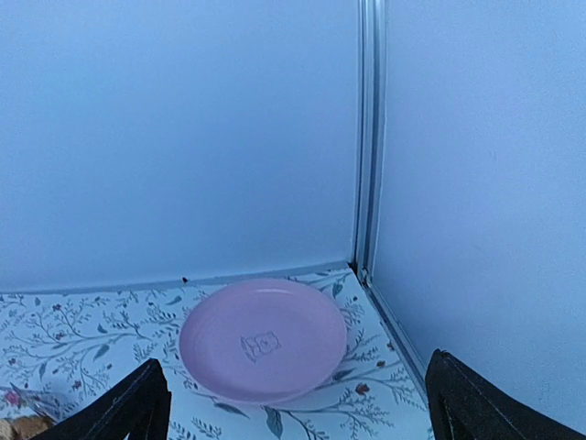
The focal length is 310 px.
Measured from the camera, the spot at pixel (x=345, y=322) is 39 cm away.
In this photo, of the spot at pixel (x=255, y=356) and the spot at pixel (x=336, y=179), the one closer to the camera is the spot at pixel (x=255, y=356).
distance from the spot at pixel (x=312, y=354) to the spot at pixel (x=255, y=356) is roughly 7 cm
The depth of the spot at pixel (x=298, y=18) is 36 cm.
Between the spot at pixel (x=417, y=290) and the spot at pixel (x=268, y=368), the greater distance from the camera belongs to the spot at pixel (x=417, y=290).
From the viewpoint of this photo, the spot at pixel (x=312, y=354) is 34 cm away.
